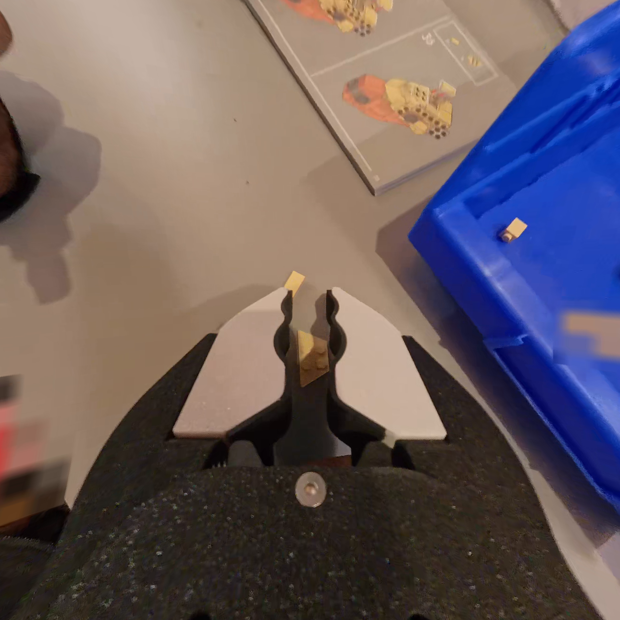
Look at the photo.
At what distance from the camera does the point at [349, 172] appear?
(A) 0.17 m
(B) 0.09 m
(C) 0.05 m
A
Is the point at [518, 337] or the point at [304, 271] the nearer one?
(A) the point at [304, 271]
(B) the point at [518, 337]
B
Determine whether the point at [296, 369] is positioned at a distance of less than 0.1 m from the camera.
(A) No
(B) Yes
A
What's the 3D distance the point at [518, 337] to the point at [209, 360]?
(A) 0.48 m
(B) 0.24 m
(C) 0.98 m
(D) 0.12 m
D
